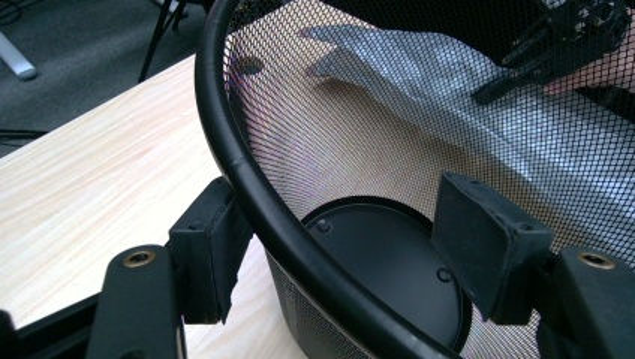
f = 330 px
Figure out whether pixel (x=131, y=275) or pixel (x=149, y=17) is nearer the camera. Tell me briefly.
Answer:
The closer one is pixel (x=131, y=275).
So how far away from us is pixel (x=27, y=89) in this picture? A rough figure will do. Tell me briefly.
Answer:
1.32 m.
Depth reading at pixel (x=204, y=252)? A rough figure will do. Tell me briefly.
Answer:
Approximately 0.07 m.
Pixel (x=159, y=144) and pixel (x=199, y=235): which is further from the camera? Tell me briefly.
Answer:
Pixel (x=159, y=144) is deeper.
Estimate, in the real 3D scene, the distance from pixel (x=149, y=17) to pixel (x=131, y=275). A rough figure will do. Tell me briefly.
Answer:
Best guess: 2.01 m.
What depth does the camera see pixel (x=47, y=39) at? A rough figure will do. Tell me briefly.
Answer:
It's roughly 1.52 m from the lens.
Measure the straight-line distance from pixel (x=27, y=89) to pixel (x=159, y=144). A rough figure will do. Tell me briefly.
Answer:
Looks like 1.38 m.
